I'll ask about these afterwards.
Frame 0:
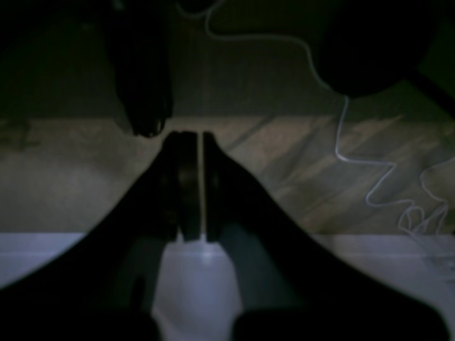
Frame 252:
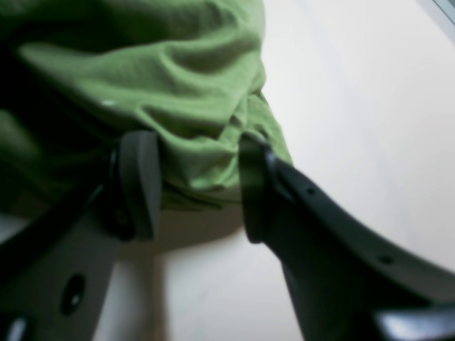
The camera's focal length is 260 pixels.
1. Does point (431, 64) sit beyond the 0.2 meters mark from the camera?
yep
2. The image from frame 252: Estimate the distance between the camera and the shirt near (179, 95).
around 0.120 meters
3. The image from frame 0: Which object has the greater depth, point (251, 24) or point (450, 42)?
point (450, 42)
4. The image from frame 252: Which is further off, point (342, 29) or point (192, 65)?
point (342, 29)
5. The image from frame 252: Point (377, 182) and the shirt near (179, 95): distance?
around 0.219 meters
